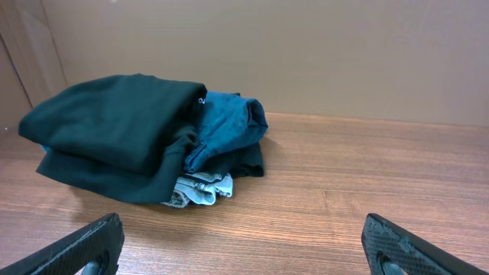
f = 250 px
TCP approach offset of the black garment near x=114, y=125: 21.2 cm
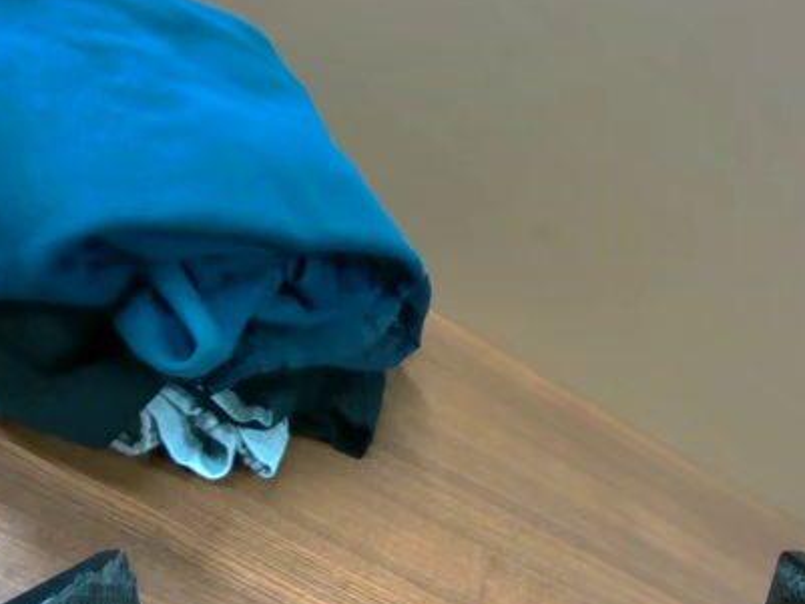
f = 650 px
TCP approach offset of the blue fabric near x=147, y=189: 15.2 cm
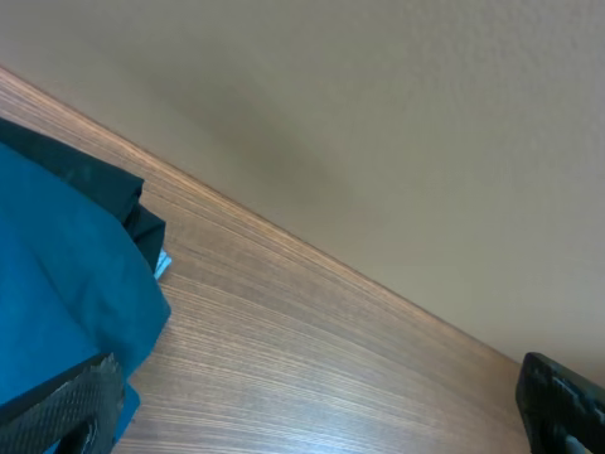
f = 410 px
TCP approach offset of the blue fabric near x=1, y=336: 6.4 cm
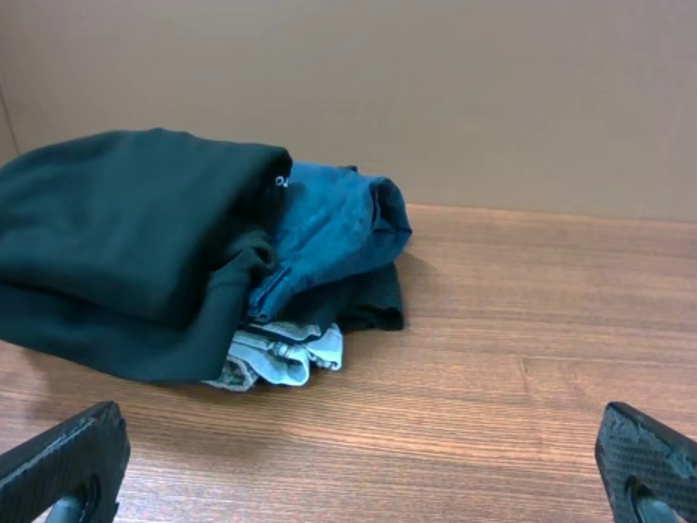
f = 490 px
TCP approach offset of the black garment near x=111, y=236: 20.7 cm
